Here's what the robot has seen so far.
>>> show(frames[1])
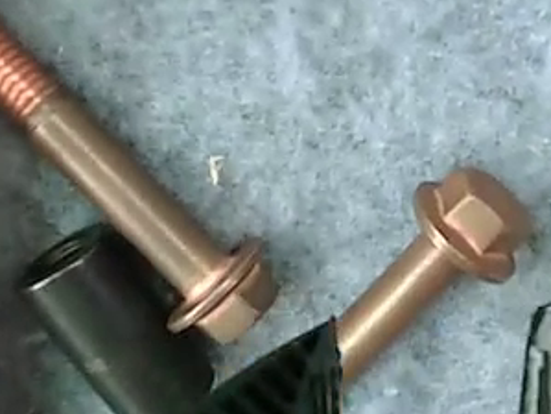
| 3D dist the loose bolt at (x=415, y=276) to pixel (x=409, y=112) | 27 millimetres. |
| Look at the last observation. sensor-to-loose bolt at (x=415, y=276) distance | 137 millimetres. |
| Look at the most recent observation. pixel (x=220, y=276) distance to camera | 135 millimetres. |
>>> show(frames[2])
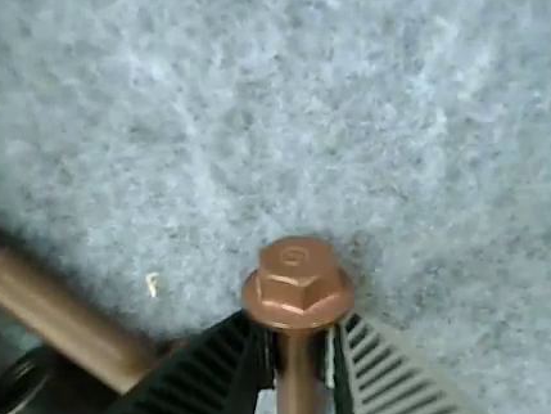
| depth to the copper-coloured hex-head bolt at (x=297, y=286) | 101 millimetres. |
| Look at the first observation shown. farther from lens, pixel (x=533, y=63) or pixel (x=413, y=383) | Pixel (x=413, y=383). |
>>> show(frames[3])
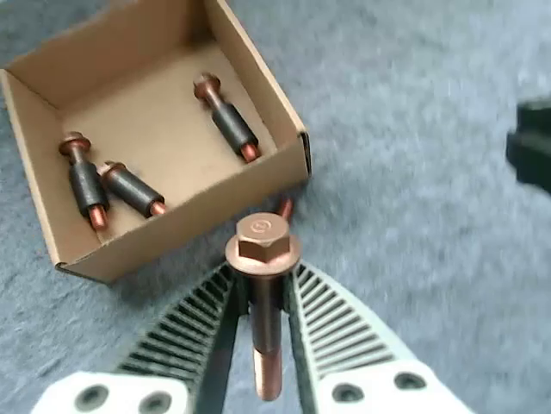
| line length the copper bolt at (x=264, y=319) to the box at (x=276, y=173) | 121 millimetres. |
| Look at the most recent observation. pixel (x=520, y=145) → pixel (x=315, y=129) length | 137 millimetres. |
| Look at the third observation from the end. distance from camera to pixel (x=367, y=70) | 131 millimetres. |
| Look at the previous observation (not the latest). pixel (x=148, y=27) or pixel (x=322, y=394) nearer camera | Pixel (x=148, y=27). |
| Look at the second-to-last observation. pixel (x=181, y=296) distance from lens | 115 millimetres. |
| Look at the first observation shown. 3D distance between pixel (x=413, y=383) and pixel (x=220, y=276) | 45 millimetres. |
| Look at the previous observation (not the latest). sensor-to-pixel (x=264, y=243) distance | 112 millimetres. |
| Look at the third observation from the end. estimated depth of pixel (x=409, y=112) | 133 millimetres. |
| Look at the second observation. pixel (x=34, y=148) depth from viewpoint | 100 millimetres. |
